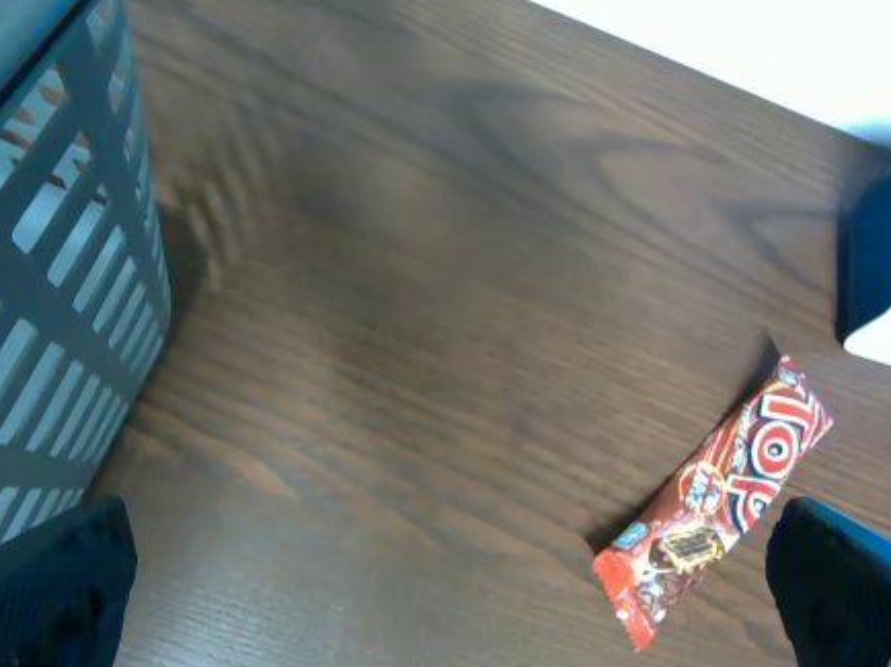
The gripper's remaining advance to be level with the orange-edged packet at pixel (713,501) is 19.4 cm.
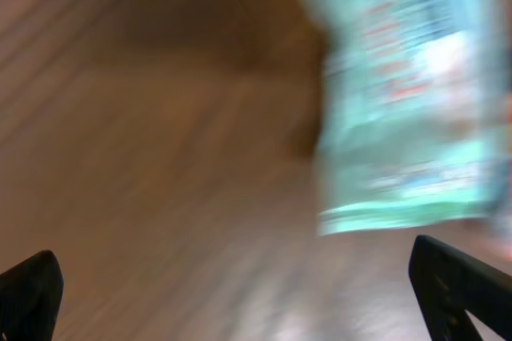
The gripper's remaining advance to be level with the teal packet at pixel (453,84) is 8.1 cm.
